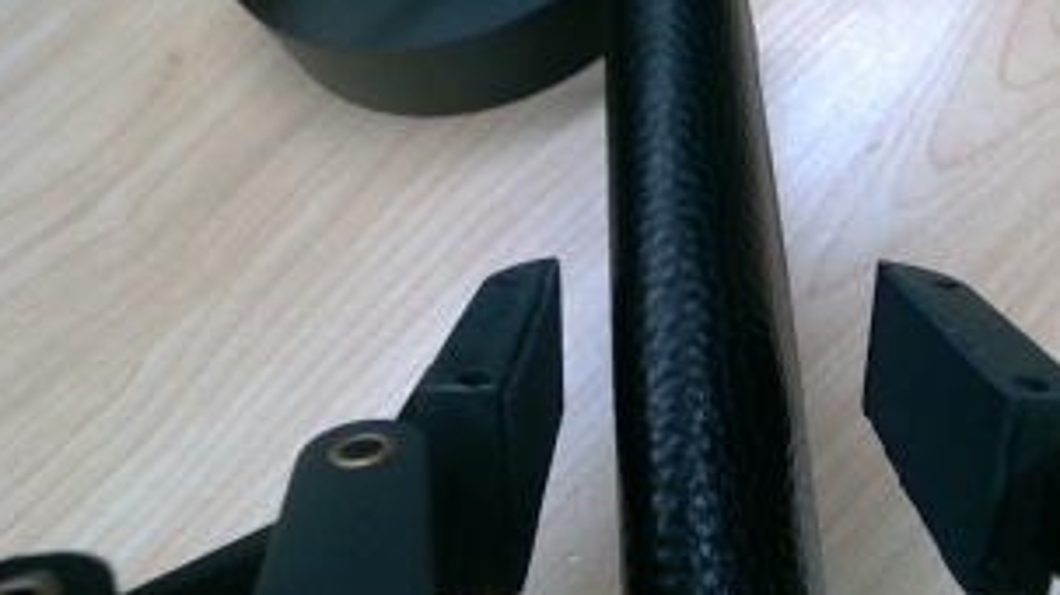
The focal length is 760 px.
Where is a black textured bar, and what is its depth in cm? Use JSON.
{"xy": [711, 456], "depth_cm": 8.1}
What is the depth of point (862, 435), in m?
0.17
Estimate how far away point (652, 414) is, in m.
0.08
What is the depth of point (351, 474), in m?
0.07
